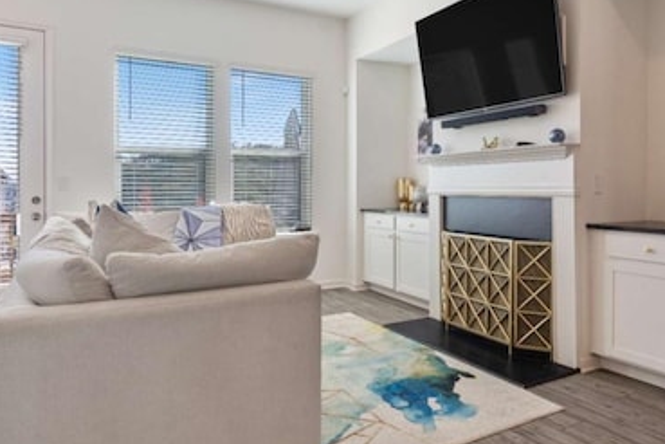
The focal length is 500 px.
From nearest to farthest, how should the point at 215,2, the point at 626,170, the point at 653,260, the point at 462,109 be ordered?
the point at 653,260 < the point at 626,170 < the point at 462,109 < the point at 215,2

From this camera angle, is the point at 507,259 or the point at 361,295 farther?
the point at 361,295

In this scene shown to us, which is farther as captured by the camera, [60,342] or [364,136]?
[364,136]

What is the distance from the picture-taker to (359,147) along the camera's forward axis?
5263 millimetres

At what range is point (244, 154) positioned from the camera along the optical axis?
5.12 metres

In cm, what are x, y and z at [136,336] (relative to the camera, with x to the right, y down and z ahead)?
(-60, 35, 168)

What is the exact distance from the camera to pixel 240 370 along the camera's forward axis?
1810 mm

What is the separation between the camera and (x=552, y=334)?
3.11 m

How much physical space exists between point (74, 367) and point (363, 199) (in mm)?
3941

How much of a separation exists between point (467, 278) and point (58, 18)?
13.0 ft

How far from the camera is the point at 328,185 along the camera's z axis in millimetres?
5474

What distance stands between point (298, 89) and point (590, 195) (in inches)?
131

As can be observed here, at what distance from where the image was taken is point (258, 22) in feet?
16.6

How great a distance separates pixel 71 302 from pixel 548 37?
9.16 feet

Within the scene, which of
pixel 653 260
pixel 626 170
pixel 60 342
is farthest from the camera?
pixel 626 170

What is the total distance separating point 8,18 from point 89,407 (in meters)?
3.82

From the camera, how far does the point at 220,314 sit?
1.77 m

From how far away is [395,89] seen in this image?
17.7 ft

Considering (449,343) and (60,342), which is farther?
(449,343)

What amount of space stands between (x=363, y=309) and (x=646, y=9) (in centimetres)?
324

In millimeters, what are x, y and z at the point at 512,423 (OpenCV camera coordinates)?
(864, 943, 2348)

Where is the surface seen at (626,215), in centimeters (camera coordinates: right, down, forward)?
(192, -4, 305)

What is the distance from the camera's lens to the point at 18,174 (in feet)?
14.3
